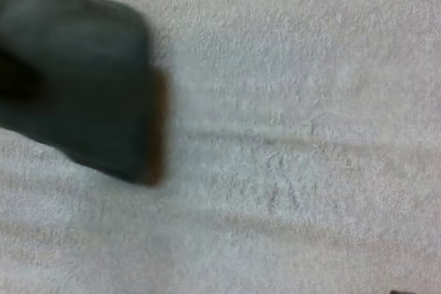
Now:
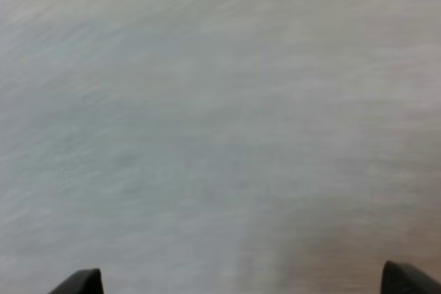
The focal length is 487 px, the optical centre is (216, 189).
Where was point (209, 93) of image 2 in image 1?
out of view
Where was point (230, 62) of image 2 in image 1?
out of view
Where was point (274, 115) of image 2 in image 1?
out of view
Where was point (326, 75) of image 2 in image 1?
out of view
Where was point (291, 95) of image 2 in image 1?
out of view
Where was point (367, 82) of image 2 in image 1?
out of view
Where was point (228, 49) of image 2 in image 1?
out of view
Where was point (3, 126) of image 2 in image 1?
out of view
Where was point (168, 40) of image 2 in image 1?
out of view
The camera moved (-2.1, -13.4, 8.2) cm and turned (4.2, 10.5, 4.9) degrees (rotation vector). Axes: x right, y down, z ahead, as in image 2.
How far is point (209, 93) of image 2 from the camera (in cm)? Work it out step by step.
Match in image 1: out of view, so can't triangulate
Depth: about 31.9 cm
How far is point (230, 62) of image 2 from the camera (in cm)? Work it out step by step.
Match in image 1: out of view, so can't triangulate
Depth: about 32.1 cm
